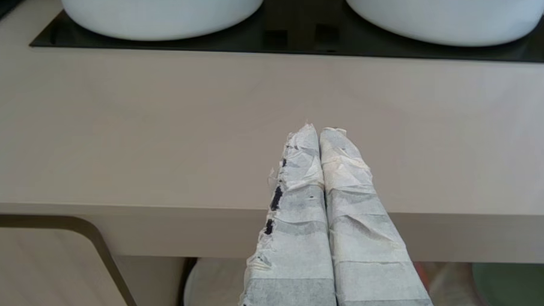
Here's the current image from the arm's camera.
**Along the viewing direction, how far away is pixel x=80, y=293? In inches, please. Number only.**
18.7

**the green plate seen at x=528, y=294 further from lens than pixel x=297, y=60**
yes

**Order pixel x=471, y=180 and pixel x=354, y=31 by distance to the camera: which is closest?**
pixel x=471, y=180

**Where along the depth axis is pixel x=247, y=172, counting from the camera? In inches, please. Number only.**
15.2

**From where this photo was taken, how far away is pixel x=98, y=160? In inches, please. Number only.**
15.7

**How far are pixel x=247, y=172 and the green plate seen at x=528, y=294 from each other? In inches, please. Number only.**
26.5

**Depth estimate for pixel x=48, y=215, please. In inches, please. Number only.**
15.2

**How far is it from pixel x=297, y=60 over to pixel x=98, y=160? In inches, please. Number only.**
11.4

